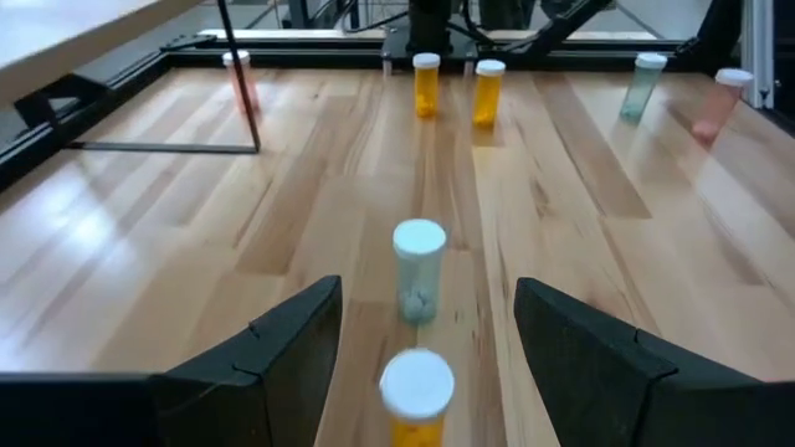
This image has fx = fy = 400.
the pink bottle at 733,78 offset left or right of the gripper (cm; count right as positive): 29.0
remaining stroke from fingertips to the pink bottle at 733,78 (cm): 28.7
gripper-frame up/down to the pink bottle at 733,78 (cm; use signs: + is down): -5.9
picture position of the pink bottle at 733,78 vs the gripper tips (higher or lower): higher
